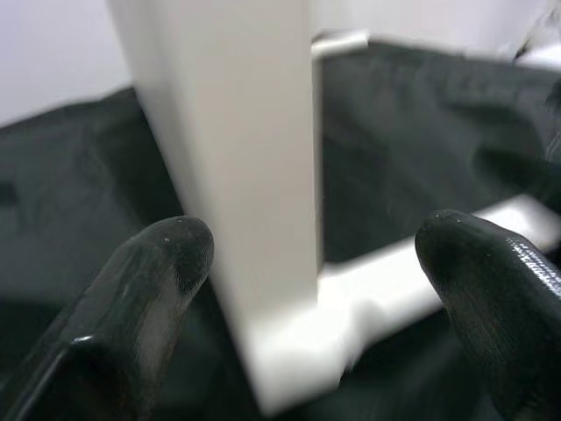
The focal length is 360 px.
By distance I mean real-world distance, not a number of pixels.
Prompt: what is distance between the spot at (465, 325) and the spot at (436, 290)
Tell me briefly.
Response: Looks like 15mm.

Prompt: From the camera's point of view, is the spot at (501, 316) or the spot at (356, 315) farther away? Tell me briefly.
Response: Looks like the spot at (356, 315).

Prompt: How far back from the lens is the spot at (465, 325)? Tell me briefly.
Response: 78mm from the camera.

